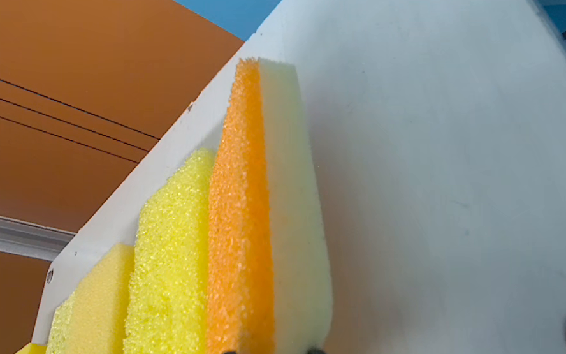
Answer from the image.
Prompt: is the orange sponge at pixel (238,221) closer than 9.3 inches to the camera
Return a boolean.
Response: true

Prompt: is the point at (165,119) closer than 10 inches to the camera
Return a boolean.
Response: false

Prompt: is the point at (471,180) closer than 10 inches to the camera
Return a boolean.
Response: true

